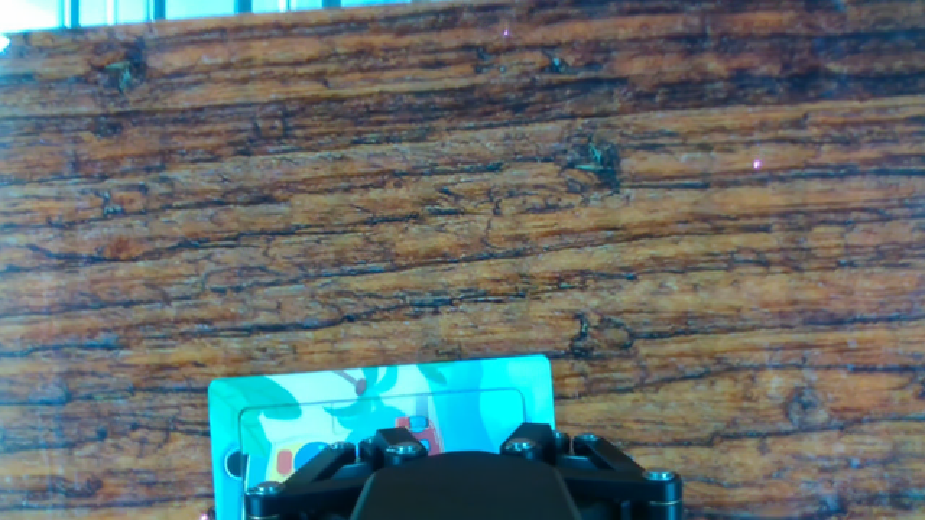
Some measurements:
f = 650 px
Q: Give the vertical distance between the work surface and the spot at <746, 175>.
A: About 0 mm
